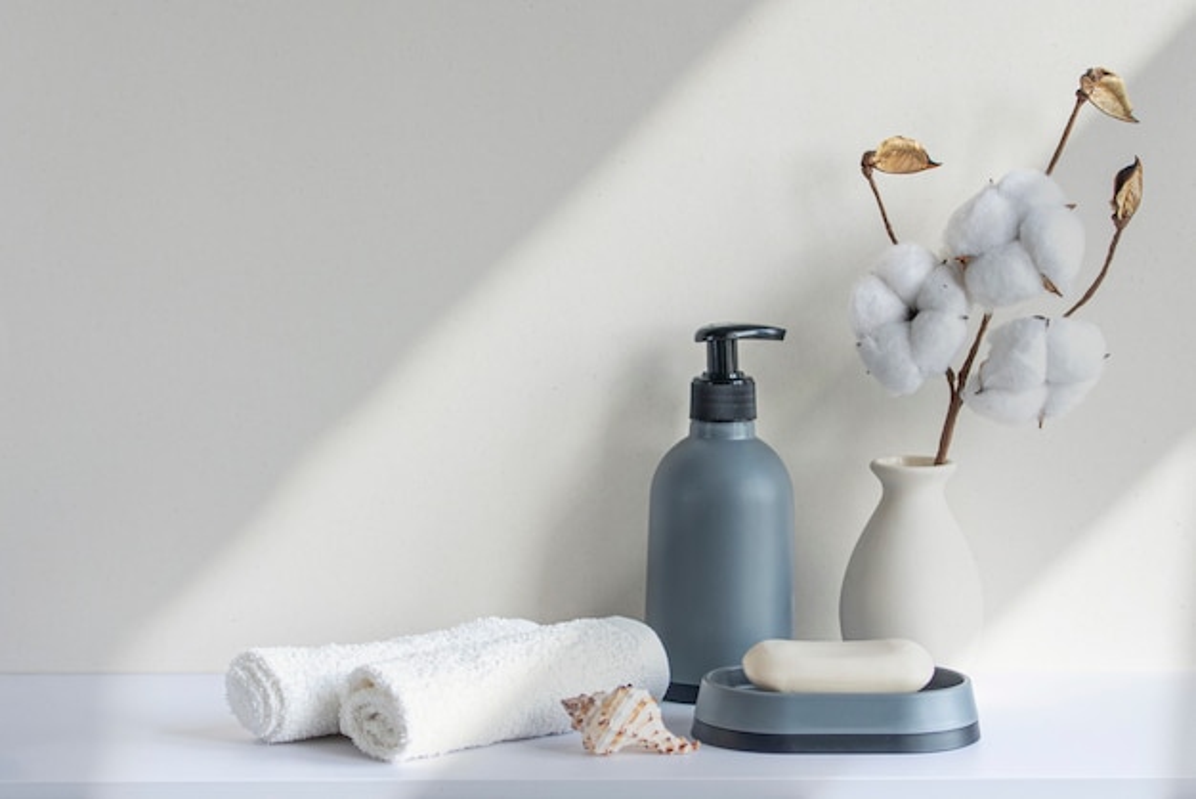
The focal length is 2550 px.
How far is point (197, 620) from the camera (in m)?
1.37
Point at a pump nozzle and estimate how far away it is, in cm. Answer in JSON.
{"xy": [726, 373], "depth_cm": 129.1}
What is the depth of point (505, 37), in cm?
135.5
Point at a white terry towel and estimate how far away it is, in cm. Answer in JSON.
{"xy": [497, 689], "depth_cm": 117.8}
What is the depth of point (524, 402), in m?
1.37
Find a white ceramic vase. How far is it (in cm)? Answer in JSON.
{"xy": [914, 566], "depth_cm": 129.0}
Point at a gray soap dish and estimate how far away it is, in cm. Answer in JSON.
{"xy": [833, 715], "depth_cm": 116.9}
